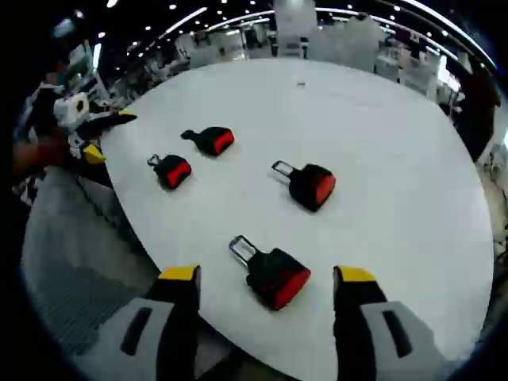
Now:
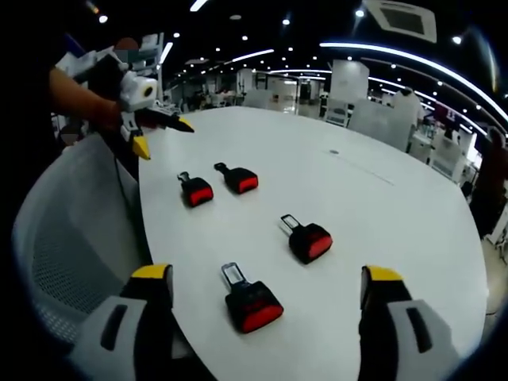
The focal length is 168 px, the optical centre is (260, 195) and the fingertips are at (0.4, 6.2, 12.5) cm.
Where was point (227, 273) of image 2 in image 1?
[237, 250]
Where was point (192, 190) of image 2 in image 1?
[167, 171]
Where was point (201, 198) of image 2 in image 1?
[179, 176]
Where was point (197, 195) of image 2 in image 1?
[174, 174]
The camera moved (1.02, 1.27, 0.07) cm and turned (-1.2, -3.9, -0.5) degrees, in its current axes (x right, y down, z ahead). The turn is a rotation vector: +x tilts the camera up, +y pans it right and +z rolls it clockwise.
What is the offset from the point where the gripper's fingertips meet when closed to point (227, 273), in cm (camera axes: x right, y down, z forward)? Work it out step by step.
Same point in image 1: (237, 250)
Lens distortion: too large to triangulate
Depth: about 19.6 cm
Right of the camera: about -4.2 cm
Down from the camera: about 10.0 cm
Offset = (right, down, depth) - fingertips = (-4.2, 10.0, 19.6) - (0.4, 6.2, 12.5) = (-4.6, 3.8, 7.1) cm
If I closed now, would that point be between the fingertips? no
